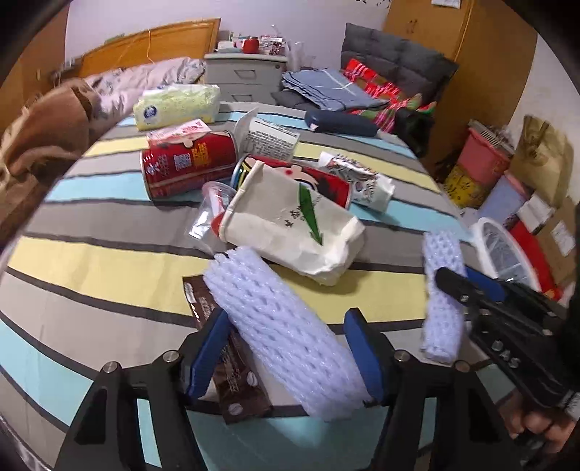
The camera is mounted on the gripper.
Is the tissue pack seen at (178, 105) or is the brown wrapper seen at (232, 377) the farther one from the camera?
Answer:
I think the tissue pack.
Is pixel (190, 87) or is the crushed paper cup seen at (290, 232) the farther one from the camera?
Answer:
I think pixel (190, 87).
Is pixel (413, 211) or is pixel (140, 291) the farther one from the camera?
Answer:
I think pixel (413, 211).
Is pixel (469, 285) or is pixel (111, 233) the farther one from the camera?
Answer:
I think pixel (111, 233).
